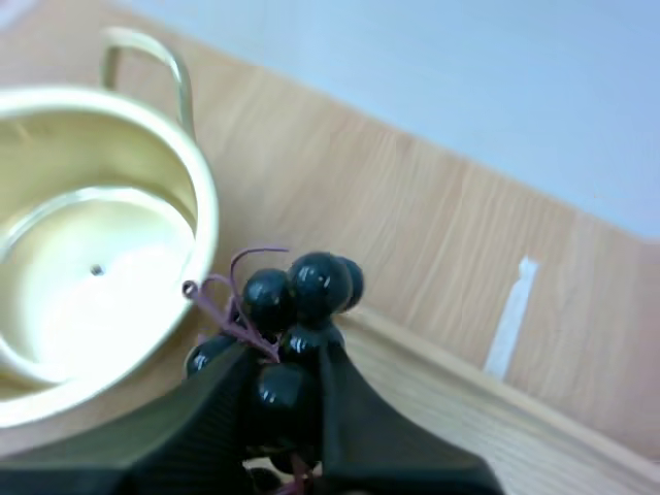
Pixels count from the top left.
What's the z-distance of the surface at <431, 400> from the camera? From the lens, the surface at <431, 400> is about 21.7 cm away.
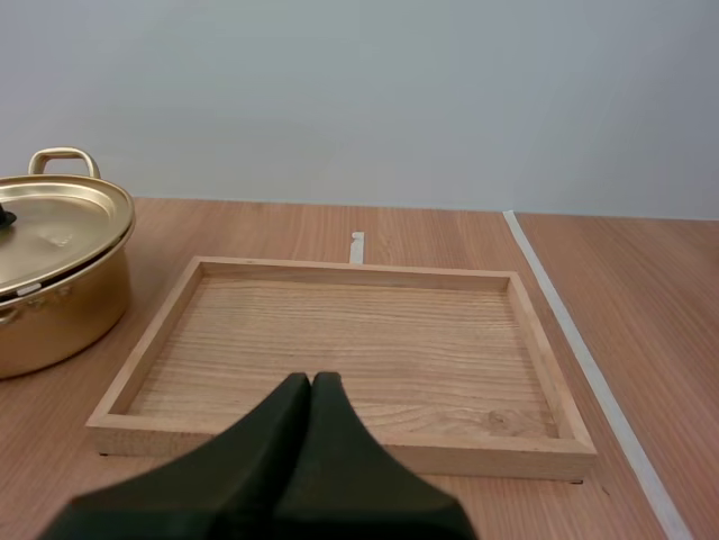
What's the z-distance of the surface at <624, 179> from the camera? From the lens, the surface at <624, 179> is about 45.7 cm away.
